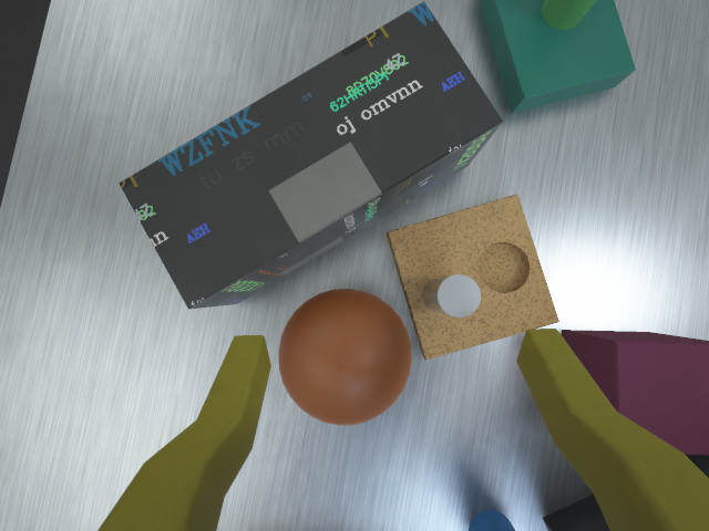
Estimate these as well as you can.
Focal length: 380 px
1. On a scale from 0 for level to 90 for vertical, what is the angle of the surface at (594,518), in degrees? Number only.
90
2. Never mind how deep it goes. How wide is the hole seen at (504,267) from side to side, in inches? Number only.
1.1
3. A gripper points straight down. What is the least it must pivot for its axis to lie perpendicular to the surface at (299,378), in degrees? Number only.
36
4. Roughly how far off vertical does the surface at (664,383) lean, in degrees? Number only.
90
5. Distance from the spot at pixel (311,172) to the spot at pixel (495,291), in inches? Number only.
4.6
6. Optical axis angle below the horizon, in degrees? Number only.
86
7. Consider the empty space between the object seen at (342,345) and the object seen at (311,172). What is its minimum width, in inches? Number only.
0.8
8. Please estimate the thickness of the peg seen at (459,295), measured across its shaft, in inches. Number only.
0.7
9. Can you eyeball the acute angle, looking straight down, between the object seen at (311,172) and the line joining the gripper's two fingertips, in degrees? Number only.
29
